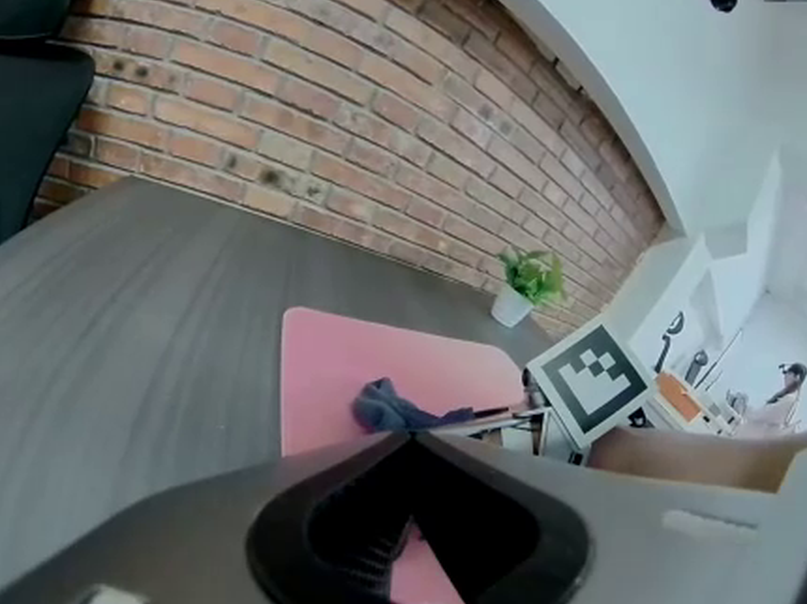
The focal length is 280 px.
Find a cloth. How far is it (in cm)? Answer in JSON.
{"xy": [378, 407], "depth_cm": 22.3}
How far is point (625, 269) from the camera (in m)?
1.13
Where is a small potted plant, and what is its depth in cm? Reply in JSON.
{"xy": [532, 274], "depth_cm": 68.7}
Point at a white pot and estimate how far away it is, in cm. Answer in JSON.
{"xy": [511, 306], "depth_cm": 70.1}
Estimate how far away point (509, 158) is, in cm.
68.5
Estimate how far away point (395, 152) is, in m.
0.60
